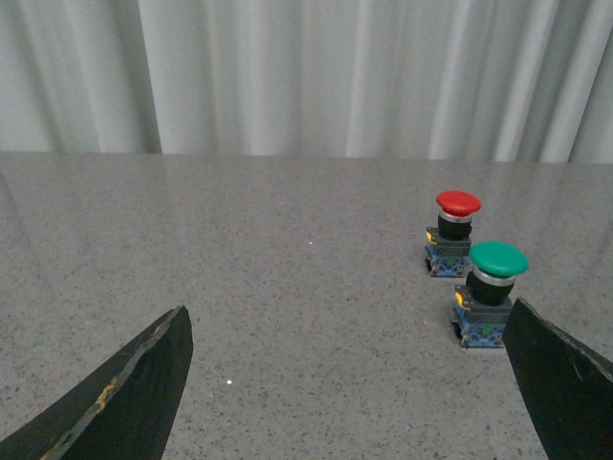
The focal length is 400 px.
Depth estimate for the point at column 227, row 188, please. Give it in inches. A rough figure will do. Number only. 22
What's the length of the vector from the point at column 432, row 357 to the point at column 46, row 40? Give it in inches. A rough figure will do. Number only. 28
In this picture, how far from the camera is the point at column 449, row 347? Give it in inches. A rough figure will do. Number only. 12
How far from the camera would you say the point at column 46, row 40 is? Give it in inches. A rough figure will do. Number only. 25
Can you tell how far the point at column 562, row 192 is from the camera? Give it in inches. A rough figure will do. Number only. 22
